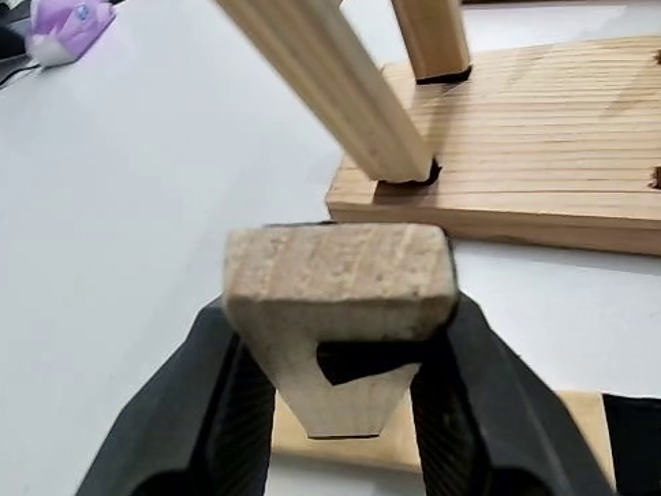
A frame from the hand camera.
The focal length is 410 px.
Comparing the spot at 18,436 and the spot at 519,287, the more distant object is the spot at 18,436.
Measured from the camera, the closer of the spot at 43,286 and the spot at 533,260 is the spot at 533,260.
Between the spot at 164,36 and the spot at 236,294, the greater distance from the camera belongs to the spot at 164,36.
